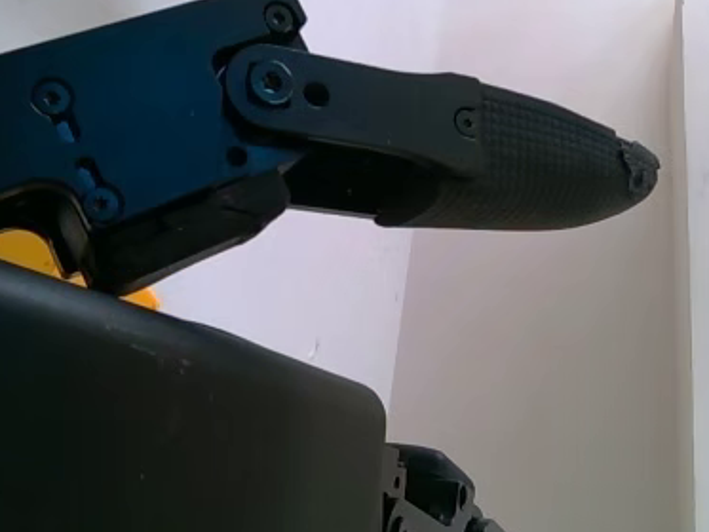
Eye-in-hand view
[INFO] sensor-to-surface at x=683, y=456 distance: 64.9 cm
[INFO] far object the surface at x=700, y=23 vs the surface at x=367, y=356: The surface at x=700, y=23
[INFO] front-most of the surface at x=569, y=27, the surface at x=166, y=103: The surface at x=166, y=103
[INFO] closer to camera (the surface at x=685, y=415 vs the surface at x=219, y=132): The surface at x=219, y=132
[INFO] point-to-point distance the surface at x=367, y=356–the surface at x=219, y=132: 46.1 cm
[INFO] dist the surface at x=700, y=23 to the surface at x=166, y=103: 70.5 cm
